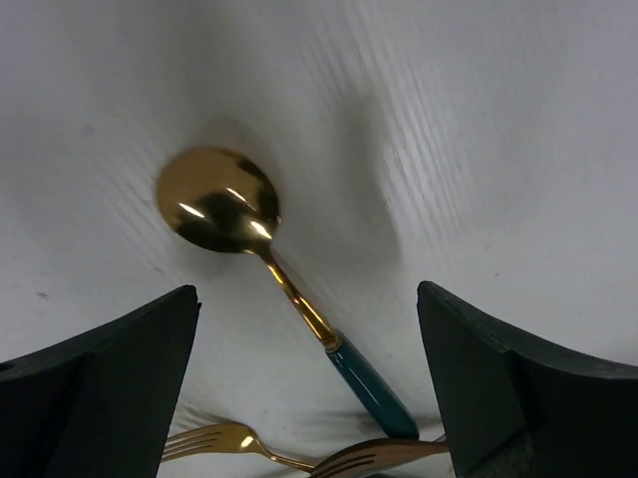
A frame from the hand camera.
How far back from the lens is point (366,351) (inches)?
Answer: around 7.4 in
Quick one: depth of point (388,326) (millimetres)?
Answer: around 181 mm
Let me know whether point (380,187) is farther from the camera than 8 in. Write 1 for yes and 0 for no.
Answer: 0
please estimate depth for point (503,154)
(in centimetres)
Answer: around 14.7 cm
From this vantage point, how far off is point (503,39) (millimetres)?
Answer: around 128 mm
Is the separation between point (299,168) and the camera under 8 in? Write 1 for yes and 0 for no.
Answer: 1
